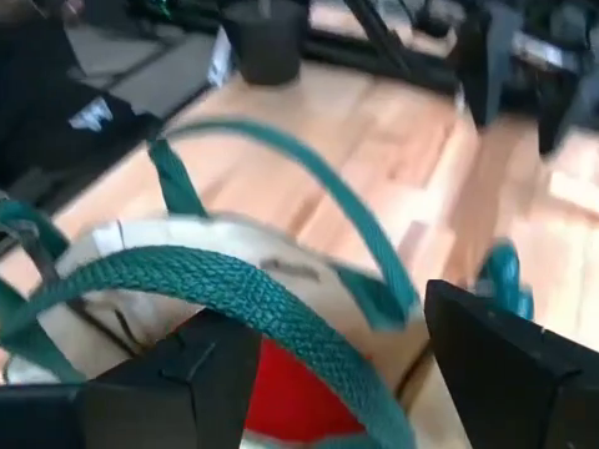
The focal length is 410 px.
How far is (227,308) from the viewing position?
0.085 metres

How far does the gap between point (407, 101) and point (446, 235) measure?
0.720 feet

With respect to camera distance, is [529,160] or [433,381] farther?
[529,160]

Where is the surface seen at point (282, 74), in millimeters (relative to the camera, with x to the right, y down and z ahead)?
(-22, -197, 529)

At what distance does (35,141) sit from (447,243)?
1.546ft

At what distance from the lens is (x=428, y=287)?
107 mm

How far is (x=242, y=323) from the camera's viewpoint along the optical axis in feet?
0.276

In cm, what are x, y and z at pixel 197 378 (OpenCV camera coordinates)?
(-1.5, 2.3, 6.1)

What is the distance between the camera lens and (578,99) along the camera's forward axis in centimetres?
25.6

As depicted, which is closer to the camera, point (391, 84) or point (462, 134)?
point (462, 134)

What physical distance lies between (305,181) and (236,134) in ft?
0.382

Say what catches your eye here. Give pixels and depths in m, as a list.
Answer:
- teal loop handle (219, 293): 0.092 m

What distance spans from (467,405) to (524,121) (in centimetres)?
48.4

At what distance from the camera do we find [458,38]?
28.9 cm

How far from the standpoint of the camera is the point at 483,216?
38.2 cm

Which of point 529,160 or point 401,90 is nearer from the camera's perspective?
point 529,160

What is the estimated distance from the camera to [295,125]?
19.18 inches

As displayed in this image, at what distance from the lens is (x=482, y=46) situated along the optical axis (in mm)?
266
